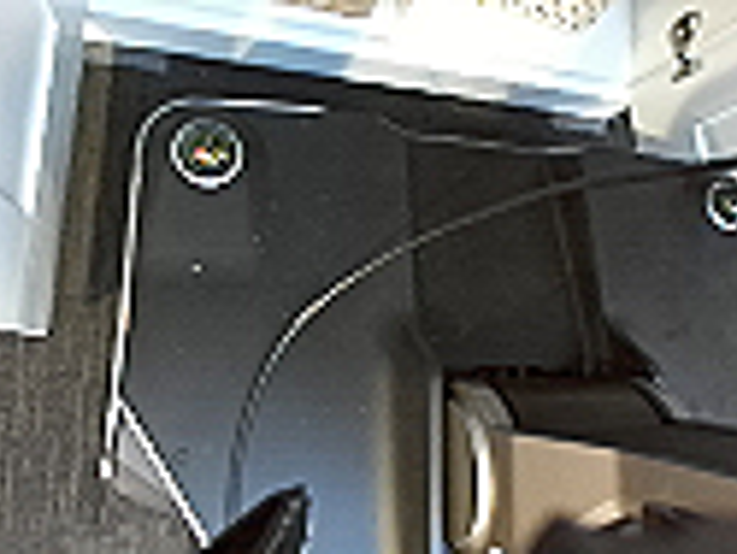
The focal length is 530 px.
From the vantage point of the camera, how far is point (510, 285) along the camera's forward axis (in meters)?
0.51

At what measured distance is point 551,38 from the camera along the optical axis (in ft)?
2.31

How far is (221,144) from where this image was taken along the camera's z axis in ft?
1.37

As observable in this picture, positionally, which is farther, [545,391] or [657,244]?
[657,244]

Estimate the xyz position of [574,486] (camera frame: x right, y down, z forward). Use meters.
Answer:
(0.109, 0.110, 0.273)

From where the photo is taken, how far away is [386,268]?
44.2 cm

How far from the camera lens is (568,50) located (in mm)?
720

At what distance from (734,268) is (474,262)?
0.29 metres

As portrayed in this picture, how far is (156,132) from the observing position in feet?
1.36

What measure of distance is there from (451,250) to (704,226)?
0.29 m

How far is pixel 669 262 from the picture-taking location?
53.2 cm

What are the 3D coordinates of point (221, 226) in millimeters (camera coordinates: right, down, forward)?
(-114, -39, 412)

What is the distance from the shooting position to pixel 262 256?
415 millimetres

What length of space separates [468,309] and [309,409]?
0.581 feet

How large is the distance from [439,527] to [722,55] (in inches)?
26.75

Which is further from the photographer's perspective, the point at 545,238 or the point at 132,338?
the point at 545,238

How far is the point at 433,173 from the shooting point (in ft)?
1.74

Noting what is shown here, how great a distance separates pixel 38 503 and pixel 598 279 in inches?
25.28

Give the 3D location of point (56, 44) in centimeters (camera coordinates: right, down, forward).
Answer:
(-29.0, -21.6, 49.8)

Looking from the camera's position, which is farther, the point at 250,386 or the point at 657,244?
the point at 657,244

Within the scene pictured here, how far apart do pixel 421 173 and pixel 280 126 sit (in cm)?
15.0
